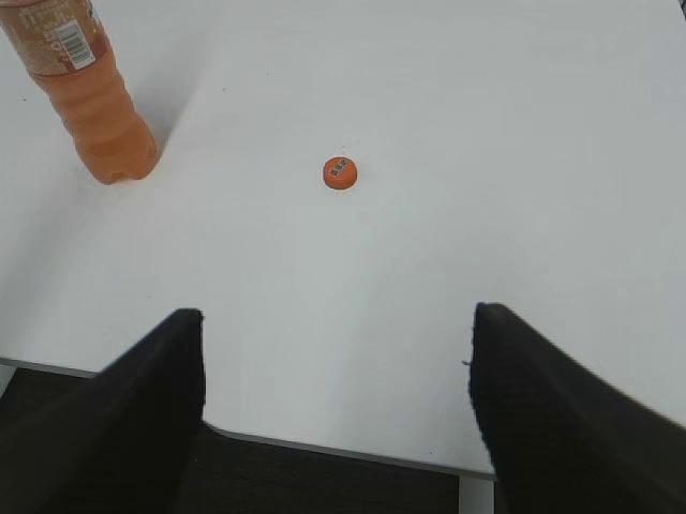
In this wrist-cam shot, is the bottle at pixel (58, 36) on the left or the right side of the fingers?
Left
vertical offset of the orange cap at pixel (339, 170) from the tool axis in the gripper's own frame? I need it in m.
Down 0.060 m
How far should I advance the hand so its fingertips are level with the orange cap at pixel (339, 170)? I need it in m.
0.331 m
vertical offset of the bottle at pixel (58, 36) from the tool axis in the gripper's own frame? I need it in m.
Up 0.049 m
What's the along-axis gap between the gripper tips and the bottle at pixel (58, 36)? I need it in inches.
11.2 in
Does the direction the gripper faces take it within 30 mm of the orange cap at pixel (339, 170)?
No
